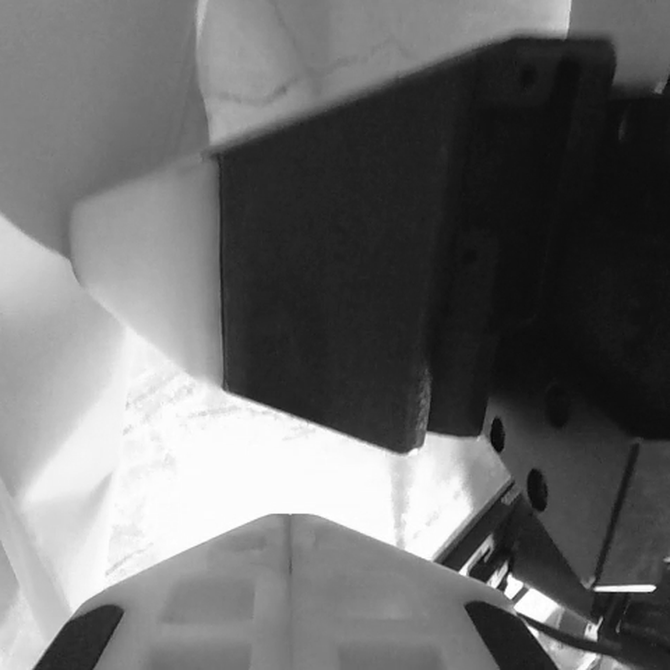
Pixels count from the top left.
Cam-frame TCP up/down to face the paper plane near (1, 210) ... up
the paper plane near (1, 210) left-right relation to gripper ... left
